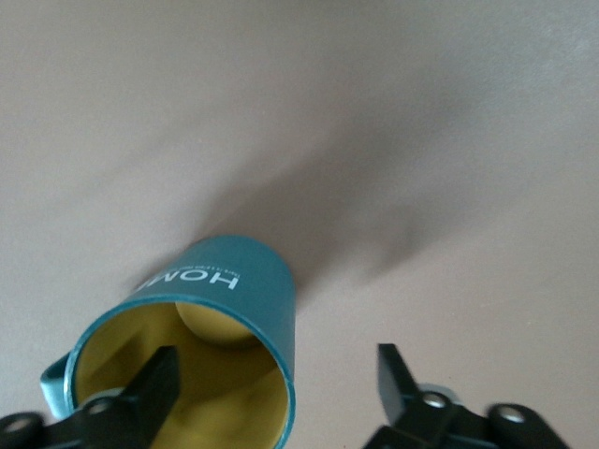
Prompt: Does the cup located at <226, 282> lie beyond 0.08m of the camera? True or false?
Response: True.

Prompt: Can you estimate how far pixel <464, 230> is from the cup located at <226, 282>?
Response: 0.139m.

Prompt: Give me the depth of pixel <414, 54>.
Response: 0.185m.

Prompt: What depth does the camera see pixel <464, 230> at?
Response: 0.206m.

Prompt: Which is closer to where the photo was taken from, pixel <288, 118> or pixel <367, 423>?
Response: Pixel <288, 118>.

